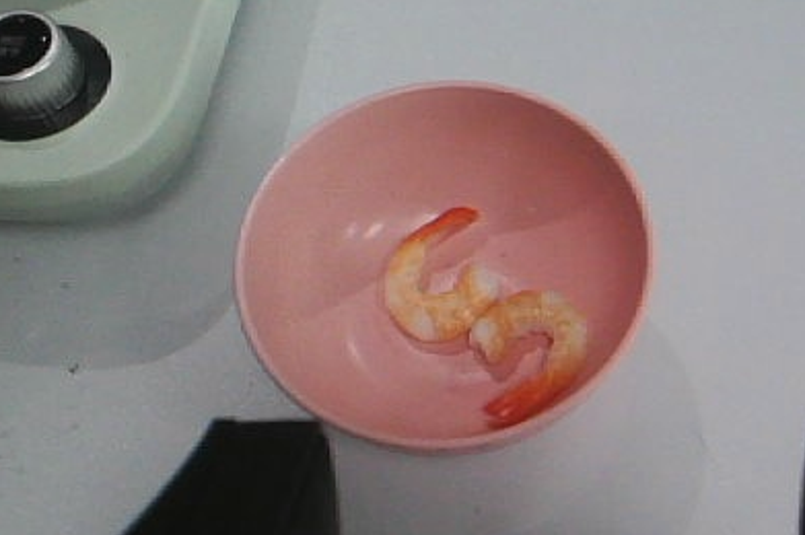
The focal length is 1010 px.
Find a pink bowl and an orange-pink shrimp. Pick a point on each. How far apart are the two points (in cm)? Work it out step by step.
Pink bowl: pixel (414, 153), depth: about 37.3 cm
Orange-pink shrimp: pixel (528, 311), depth: about 36.7 cm
Offset across the image: about 7.1 cm
Depth offset = 37.3 - 36.7 = 0.6 cm
Distance = sqrt(offset across the image^2 + depth offset^2) = sqrt(7.1^2 + 0.6^2) = 7.1 cm
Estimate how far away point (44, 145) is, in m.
0.348
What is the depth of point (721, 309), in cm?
38.6
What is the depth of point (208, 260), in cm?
39.4
